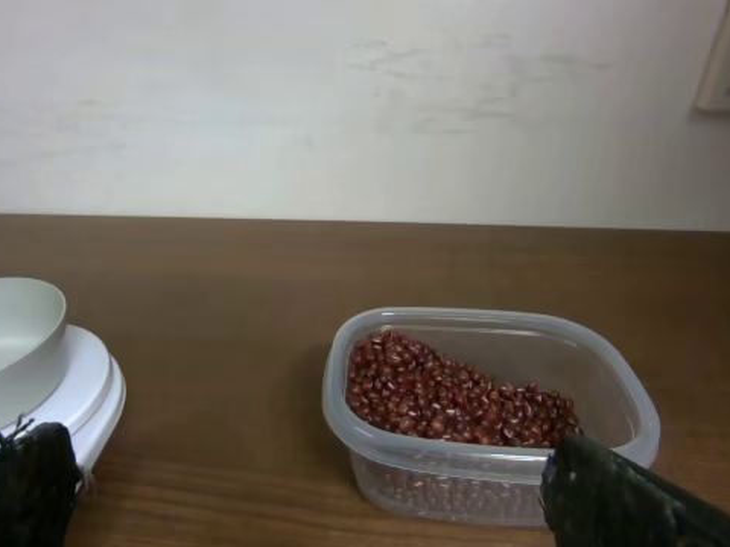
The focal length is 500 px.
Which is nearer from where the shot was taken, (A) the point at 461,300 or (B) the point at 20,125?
(A) the point at 461,300

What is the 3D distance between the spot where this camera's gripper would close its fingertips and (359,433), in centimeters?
14.6

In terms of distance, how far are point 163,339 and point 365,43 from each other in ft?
1.23

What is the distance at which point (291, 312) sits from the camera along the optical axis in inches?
17.63

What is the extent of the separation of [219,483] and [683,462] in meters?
0.28

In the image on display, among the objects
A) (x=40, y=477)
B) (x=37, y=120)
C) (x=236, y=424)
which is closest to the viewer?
(x=40, y=477)

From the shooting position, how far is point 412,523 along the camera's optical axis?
27.2 cm

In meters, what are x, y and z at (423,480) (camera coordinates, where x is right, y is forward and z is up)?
(0.029, 0.250, -0.104)

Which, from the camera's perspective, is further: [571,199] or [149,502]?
[571,199]

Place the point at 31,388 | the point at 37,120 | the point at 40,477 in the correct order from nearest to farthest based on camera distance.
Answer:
1. the point at 40,477
2. the point at 31,388
3. the point at 37,120

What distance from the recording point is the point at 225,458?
0.992 feet

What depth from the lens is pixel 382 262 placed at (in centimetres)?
53.7

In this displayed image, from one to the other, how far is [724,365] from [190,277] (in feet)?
1.54

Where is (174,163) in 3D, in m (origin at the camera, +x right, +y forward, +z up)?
(-0.241, 0.602, 0.139)

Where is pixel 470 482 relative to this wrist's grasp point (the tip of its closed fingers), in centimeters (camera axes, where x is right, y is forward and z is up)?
(6.0, 15.1, -6.7)

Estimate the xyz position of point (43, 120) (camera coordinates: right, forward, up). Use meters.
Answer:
(-0.402, 0.578, 0.192)

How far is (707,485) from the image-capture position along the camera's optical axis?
304 mm

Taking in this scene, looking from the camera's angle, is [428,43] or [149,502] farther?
[428,43]

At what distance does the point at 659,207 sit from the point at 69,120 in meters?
0.72

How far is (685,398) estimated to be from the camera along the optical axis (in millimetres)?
368

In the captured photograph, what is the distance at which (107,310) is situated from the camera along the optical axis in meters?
0.44

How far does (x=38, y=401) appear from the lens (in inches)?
10.78

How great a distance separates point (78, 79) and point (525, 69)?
513mm

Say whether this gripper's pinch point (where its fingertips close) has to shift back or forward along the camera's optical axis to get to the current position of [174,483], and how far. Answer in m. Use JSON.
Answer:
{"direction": "forward", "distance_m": 0.189}

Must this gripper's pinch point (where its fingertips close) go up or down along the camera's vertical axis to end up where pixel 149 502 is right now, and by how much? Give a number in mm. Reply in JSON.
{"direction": "down", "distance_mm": 97}

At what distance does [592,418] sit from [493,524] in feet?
0.28

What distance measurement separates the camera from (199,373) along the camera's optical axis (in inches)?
14.53
